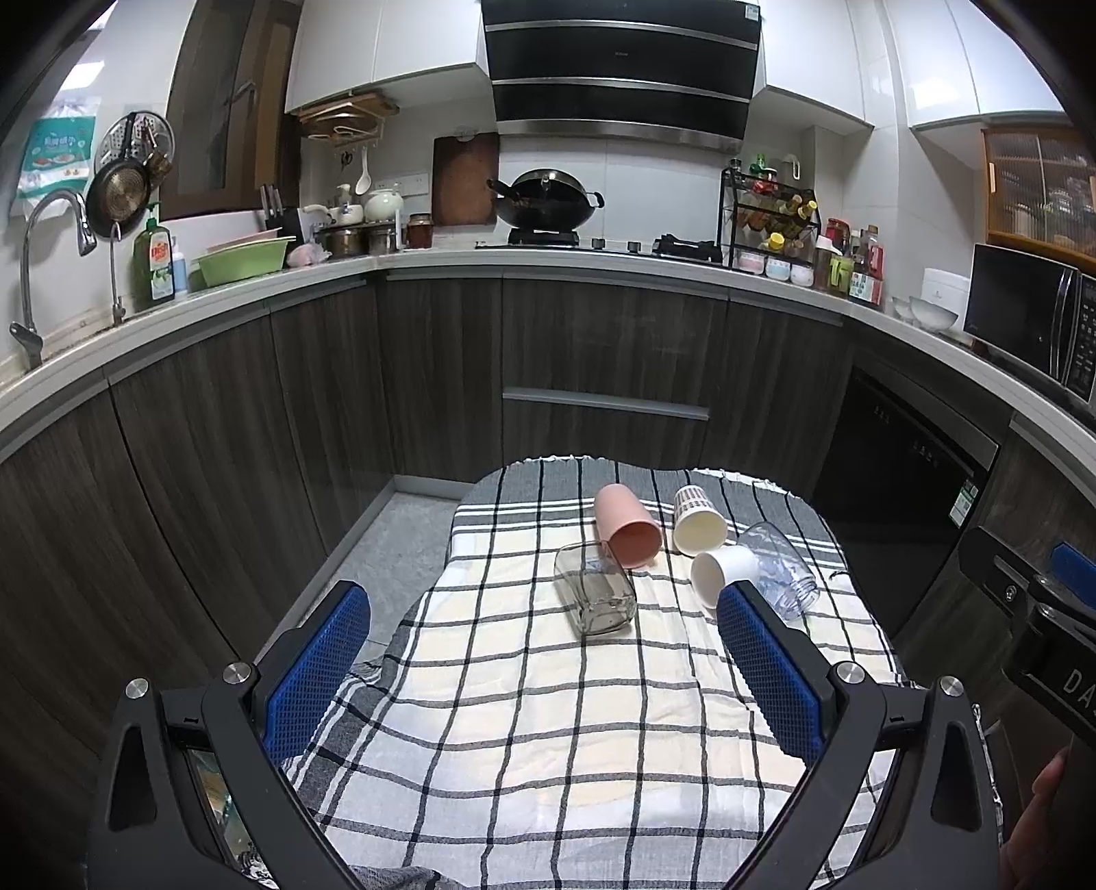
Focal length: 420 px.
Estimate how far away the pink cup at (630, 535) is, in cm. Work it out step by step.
True size ≈ 11.7 cm
Edges: (597, 493), (651, 561)
Size in pixels = √((651 - 597)² + (561 - 493)²) = 87 px
Depth = focal length · true size / size in pixels = 420 · 11.7 / 87 = 56.5 cm
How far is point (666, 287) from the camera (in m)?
0.974
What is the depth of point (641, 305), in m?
1.011
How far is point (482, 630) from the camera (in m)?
0.422
